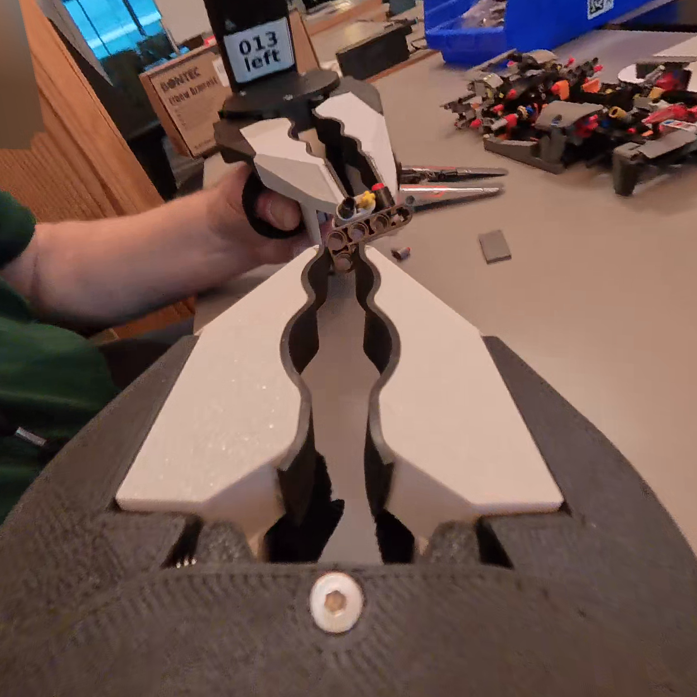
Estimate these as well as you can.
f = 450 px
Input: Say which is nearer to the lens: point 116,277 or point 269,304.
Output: point 269,304
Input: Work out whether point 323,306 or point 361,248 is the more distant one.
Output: point 323,306
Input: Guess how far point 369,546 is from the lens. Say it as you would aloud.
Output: one hundred ninety-five millimetres
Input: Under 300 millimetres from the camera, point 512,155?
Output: no
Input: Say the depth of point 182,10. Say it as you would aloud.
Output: three thousand seven hundred twenty-four millimetres
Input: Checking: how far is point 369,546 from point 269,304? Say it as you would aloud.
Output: one hundred thirty-one millimetres
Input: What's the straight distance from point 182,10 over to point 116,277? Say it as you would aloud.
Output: four thousand seven hundred eighteen millimetres
